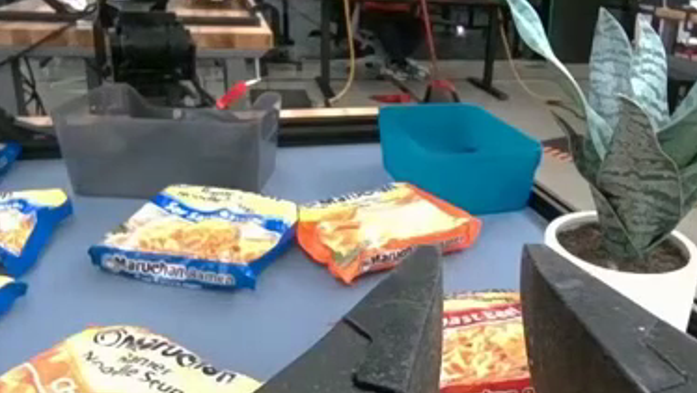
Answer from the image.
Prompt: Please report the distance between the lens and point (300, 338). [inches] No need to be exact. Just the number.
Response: 15

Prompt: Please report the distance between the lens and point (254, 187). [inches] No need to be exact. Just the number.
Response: 23

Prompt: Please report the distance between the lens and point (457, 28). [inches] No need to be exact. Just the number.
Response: 181

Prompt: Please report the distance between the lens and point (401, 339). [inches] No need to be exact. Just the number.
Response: 3

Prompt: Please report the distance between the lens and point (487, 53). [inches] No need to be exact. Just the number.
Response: 181

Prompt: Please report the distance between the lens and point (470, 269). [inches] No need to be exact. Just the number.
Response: 18

